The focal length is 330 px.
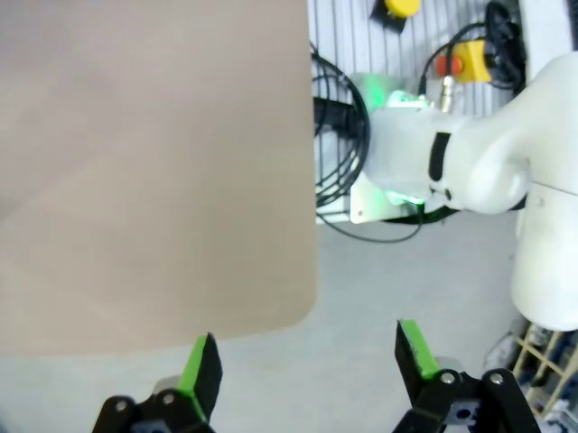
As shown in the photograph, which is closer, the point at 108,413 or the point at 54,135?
the point at 108,413

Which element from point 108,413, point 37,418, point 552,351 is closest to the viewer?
point 108,413

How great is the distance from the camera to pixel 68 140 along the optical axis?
0.27m

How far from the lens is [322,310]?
1.49 meters

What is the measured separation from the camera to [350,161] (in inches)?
18.47

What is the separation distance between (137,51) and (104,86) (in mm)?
46

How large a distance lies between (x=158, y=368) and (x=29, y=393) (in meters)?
0.80

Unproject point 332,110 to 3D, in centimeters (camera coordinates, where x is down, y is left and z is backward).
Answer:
(-15.8, -6.4, -44.5)

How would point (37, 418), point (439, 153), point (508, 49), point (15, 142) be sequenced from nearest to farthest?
point (15, 142) < point (439, 153) < point (508, 49) < point (37, 418)

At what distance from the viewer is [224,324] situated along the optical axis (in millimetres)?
376

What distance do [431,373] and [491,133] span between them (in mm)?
264

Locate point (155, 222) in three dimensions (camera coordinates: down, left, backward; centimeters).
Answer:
(0.0, 13.5, -31.9)

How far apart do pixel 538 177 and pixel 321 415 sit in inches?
75.50

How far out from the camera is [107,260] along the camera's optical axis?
1.033 ft

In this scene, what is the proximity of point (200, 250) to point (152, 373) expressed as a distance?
1.25m

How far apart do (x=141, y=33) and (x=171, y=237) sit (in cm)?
21.1

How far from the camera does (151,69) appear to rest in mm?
274

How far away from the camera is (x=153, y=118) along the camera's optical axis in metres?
0.29

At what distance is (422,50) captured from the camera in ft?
1.60

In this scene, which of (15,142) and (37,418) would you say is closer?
(15,142)

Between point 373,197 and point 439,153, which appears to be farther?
point 373,197

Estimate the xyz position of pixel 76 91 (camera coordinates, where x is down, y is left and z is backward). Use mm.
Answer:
(-127, 206, -257)

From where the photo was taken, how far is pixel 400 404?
194.4 centimetres
